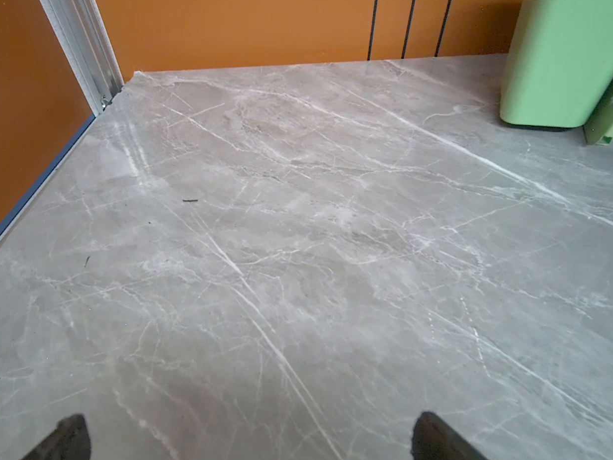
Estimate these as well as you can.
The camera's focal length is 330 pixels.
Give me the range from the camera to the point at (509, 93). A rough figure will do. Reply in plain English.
Its depth is about 29 centimetres.

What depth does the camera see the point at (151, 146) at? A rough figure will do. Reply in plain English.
I'd estimate 30 centimetres.

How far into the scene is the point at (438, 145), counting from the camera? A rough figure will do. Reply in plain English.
Close to 29 centimetres.

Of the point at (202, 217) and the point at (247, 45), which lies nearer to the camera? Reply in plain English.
Going with the point at (202, 217).

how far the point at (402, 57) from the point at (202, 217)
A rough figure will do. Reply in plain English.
The distance is about 31 centimetres.

